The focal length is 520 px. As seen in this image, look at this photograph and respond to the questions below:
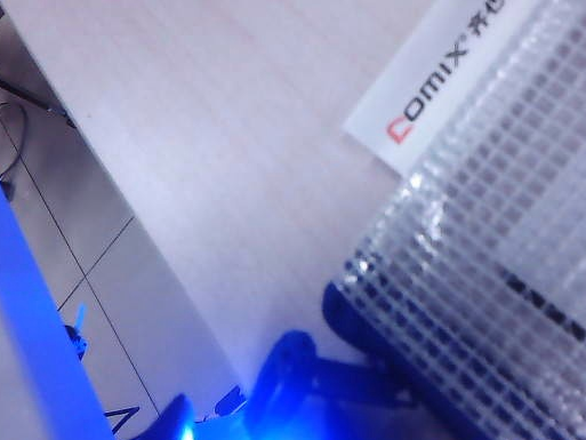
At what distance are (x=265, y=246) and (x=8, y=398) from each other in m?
0.109

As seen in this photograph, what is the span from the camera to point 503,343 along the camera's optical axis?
0.283ft

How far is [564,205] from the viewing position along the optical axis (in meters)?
0.082

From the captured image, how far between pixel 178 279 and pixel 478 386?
74 mm

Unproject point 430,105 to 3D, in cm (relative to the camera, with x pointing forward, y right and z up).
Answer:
(9.6, 2.6, 2.1)

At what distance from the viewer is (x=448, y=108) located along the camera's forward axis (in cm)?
9.4

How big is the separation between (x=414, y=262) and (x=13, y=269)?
0.166 metres

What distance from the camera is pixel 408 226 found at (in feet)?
0.310

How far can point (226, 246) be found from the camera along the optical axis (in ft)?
0.400

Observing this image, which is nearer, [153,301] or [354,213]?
[354,213]

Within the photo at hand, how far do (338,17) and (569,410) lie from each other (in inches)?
3.31

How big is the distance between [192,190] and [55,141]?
145.3 centimetres

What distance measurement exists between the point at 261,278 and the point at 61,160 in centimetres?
143.9

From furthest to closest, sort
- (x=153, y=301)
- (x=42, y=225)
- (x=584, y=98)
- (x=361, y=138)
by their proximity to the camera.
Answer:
(x=42, y=225) → (x=153, y=301) → (x=361, y=138) → (x=584, y=98)

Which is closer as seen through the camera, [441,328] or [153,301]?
[441,328]

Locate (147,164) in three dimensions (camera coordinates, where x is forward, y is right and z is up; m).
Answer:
(0.137, -0.038, 0.015)

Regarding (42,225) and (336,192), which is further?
(42,225)

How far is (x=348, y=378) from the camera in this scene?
94 mm

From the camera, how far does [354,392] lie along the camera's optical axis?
0.305 feet

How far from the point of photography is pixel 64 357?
188 mm

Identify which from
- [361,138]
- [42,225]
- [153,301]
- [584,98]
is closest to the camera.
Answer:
[584,98]

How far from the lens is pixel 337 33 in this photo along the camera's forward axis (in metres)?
0.108

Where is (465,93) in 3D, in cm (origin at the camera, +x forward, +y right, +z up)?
(9.2, 3.1, 2.3)
